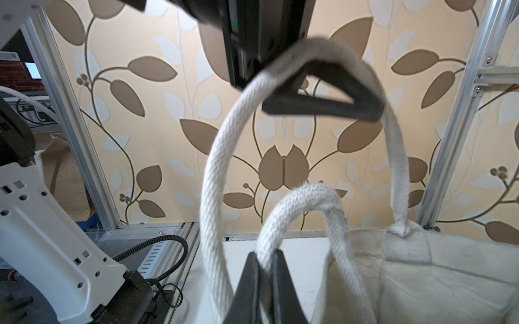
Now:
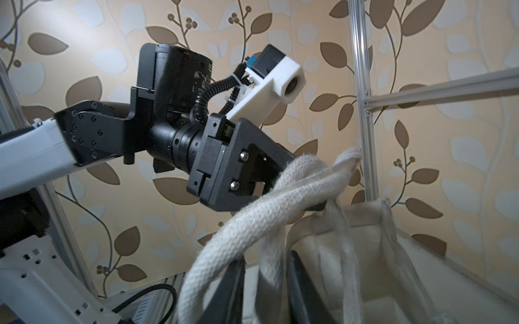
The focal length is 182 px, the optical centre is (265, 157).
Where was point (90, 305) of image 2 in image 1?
[92, 254]
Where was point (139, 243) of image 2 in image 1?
[160, 183]
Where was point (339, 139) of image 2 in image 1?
[417, 120]
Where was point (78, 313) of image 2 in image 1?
[77, 261]
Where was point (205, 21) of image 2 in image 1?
out of view
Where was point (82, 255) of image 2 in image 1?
[107, 180]
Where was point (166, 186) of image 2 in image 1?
[193, 129]
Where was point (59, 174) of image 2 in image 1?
moved
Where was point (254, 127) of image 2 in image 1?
moved
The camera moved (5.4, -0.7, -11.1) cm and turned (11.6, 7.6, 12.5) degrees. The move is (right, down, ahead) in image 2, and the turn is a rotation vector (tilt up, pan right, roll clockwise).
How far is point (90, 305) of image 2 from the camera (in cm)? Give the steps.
In image 1: (92, 254)
Lens distortion: small, but non-square pixels can throw off triangulation
Estimated depth ≈ 28.5 cm
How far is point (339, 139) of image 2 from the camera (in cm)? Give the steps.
In image 1: (417, 120)
Lens distortion: small
Without the rotation = (417, 120) rotated by (-11.6, -7.6, -12.5) degrees = (370, 133)
Disparity in x = 370 - 339 = 31 px
Pixels from centre = 370 - 265 = 105 px
Depth = (focal length × move right - pixels from centre × move ahead) / disparity = (182 × 5.4 - 105 × (-11.1)) / 31 = (982.8 - (-1165.5)) / 31 = 2148.3 / 31 = 69.3 cm
